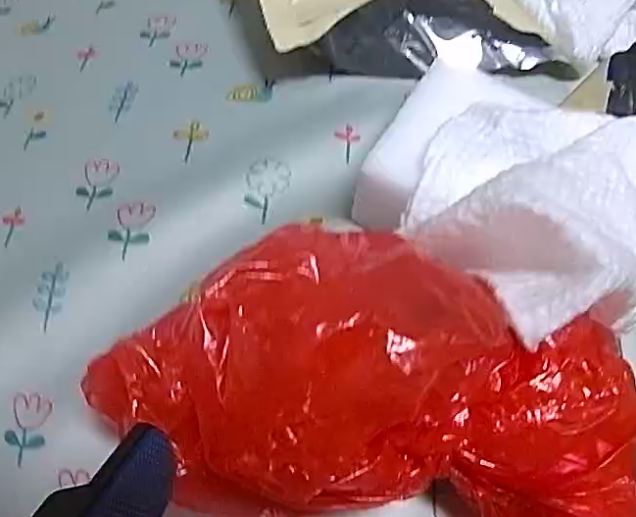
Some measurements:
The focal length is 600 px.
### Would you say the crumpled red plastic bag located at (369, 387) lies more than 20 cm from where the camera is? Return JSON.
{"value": false}

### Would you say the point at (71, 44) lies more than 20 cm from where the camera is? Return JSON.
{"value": true}

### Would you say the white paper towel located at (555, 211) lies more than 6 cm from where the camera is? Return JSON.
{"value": true}

